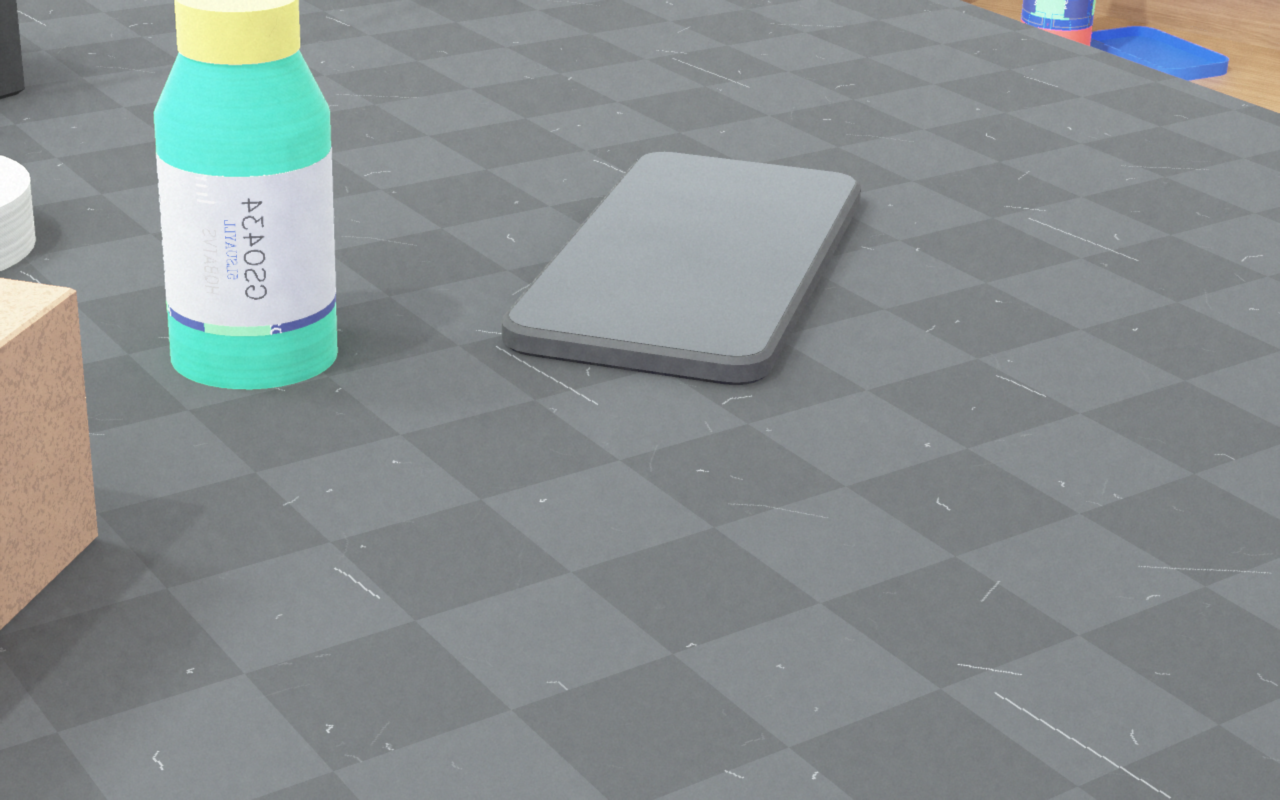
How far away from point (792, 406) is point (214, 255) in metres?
0.15

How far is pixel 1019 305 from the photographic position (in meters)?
0.62

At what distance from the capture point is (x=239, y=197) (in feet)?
1.73

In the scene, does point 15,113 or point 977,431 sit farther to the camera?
point 15,113

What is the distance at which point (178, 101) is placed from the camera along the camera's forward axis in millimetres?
526

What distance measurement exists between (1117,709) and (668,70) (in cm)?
43.4

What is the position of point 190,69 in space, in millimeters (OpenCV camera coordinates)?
(-110, -81, 524)

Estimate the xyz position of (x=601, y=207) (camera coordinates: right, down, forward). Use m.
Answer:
(-0.012, -0.059, 0.655)

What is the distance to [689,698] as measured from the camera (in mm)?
429

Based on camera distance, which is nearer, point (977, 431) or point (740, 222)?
point (977, 431)

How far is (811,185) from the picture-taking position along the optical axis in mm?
679

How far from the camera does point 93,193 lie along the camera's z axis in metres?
0.68

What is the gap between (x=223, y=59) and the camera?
520 mm

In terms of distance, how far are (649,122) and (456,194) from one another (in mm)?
100

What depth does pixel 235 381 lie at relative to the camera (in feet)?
1.80

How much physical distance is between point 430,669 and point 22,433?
0.10 metres

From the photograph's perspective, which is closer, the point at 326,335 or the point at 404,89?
the point at 326,335

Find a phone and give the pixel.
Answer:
[687,269]
